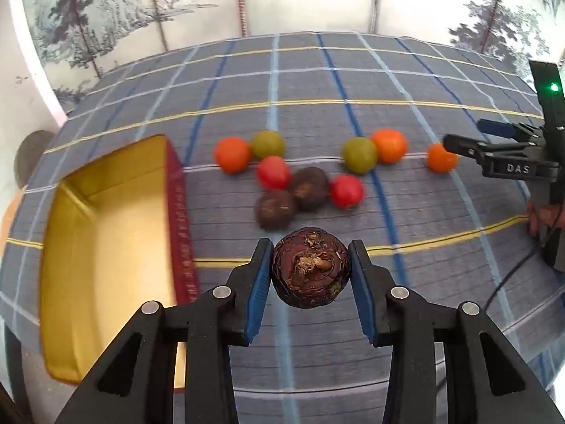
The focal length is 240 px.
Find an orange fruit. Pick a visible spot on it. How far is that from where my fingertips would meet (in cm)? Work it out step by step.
Where the fingertips would meet: pixel (308, 245), depth ≈ 13.1 cm
Orange fruit: pixel (391, 143), depth ≈ 26.9 cm
Ahead = object depth − fingertip depth = 26.9 − 13.1 = 13.8 cm
Right of the fingertips ≈ 9.5 cm
Down from the fingertips ≈ -7.9 cm
Distance = √(ahead² + right² + down²) = √(13.8² + 9.5² + (-7.9)²) = 18.5 cm
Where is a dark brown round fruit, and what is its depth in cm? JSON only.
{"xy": [311, 265], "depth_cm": 10.0}
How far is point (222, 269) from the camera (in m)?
0.208
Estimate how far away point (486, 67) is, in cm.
56.9
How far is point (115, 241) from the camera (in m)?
0.213
